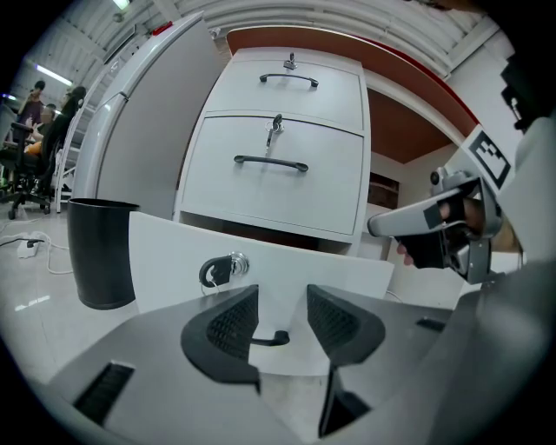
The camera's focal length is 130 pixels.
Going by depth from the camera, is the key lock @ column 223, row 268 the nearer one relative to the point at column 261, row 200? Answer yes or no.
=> yes
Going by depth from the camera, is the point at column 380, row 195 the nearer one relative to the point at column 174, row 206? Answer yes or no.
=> yes
